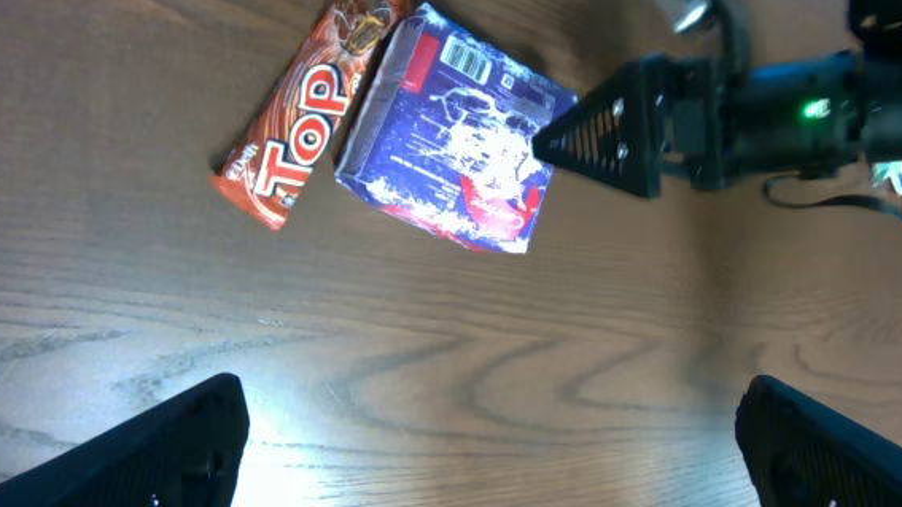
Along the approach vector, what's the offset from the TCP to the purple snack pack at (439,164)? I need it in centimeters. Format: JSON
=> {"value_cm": 22.7}
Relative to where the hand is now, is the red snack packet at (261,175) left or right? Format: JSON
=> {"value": "left"}
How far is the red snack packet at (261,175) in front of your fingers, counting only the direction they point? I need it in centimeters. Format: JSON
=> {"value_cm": 21.1}
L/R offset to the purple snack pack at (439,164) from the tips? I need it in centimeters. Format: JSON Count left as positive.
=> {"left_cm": 3.1}
